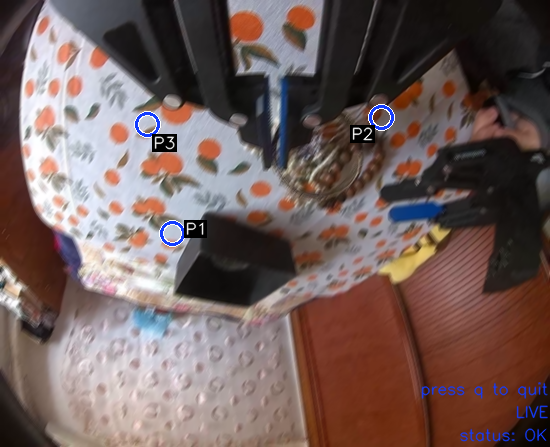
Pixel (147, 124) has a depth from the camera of fifteen centimetres.
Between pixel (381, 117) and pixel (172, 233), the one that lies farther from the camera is pixel (172, 233).
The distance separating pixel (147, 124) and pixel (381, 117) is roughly twenty-two centimetres.
